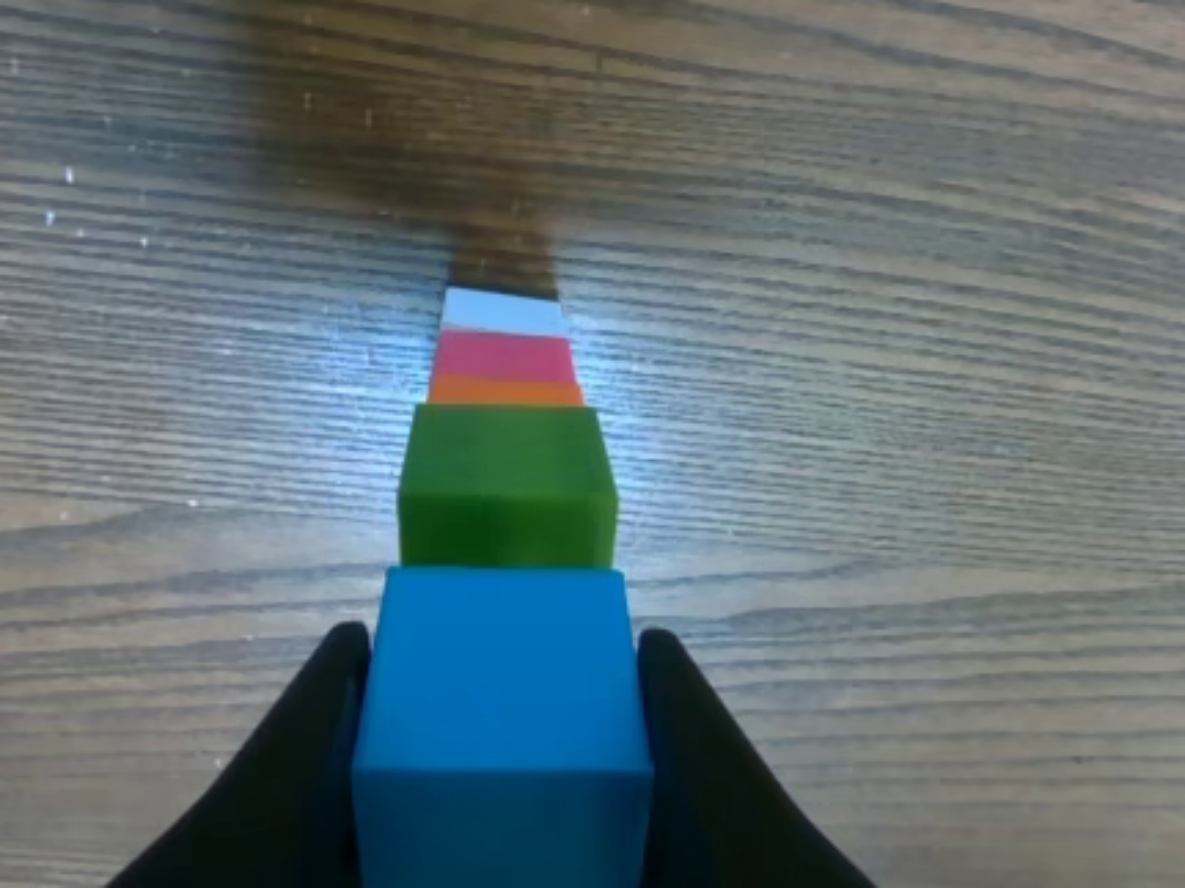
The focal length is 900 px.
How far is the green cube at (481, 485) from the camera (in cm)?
11.5
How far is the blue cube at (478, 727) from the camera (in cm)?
8.3
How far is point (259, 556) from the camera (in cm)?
22.7
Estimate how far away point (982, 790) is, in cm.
25.8
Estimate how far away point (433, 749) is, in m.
0.08
